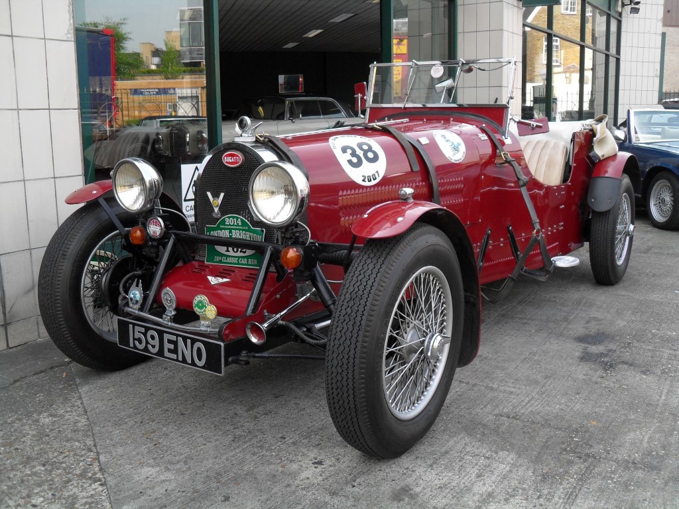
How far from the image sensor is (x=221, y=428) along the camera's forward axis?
10.3 ft

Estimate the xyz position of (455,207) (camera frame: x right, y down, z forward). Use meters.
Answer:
(0.70, -0.29, 4.11)

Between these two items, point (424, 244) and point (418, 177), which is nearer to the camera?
point (424, 244)

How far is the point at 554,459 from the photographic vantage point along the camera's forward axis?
9.25 ft

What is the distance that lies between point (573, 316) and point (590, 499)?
8.02 feet

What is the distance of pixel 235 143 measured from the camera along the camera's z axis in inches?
132

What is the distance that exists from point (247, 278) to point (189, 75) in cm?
310

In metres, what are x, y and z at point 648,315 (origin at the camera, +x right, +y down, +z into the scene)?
(2.16, 0.43, 4.78)

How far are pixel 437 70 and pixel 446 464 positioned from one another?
3.18 metres

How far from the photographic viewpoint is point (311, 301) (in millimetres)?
3377

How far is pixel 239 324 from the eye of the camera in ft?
9.82

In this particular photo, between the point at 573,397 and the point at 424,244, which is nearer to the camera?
the point at 424,244

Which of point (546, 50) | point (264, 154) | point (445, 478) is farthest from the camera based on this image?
point (546, 50)

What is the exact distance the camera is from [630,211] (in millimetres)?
5766

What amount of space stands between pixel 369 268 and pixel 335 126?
2146 millimetres

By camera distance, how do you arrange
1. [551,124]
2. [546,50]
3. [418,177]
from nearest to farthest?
1. [418,177]
2. [551,124]
3. [546,50]

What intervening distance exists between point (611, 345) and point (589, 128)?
208 cm

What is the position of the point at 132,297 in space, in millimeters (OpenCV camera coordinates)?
(-1007, 209, 3322)

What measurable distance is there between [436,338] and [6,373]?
2492 millimetres

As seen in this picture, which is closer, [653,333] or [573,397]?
[573,397]

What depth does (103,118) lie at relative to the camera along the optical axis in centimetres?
508

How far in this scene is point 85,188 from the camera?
369 centimetres

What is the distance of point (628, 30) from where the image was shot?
16094 mm
